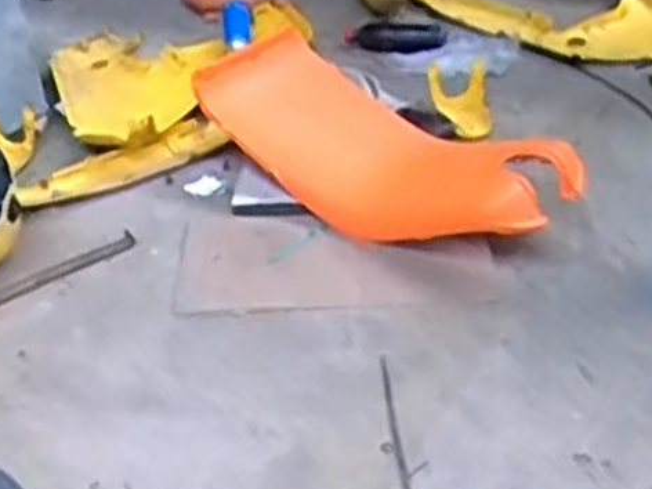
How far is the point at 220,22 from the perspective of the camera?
1881mm

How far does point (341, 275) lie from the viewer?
4.880ft

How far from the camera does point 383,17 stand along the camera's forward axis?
1.86 metres

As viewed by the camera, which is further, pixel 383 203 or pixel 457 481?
pixel 383 203

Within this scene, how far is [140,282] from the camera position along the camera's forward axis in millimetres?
1534

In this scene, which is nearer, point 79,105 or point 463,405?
point 463,405

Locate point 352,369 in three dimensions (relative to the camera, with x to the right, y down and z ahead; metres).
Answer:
(0.036, 0.168, 1.371)

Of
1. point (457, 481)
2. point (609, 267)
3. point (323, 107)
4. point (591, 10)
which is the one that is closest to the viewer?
point (457, 481)

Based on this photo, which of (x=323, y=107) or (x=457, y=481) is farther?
(x=323, y=107)

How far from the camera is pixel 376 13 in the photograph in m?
1.87

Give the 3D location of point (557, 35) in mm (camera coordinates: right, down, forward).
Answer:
(378, -341, 1685)

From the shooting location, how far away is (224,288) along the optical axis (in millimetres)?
1506

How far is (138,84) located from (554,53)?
2.364 ft

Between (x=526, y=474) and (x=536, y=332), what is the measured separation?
22.9 cm

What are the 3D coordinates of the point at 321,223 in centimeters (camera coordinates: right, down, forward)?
(-0.7, -3.2, 155.7)

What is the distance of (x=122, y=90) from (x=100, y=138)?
168 mm

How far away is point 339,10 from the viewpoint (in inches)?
76.23

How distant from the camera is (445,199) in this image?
57.68 inches

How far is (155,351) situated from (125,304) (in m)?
0.12

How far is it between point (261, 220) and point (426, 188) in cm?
26.8

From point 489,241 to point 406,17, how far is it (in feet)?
1.89

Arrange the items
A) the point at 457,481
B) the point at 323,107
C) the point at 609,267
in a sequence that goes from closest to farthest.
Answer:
the point at 457,481
the point at 609,267
the point at 323,107

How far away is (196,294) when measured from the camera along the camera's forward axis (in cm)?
150.9
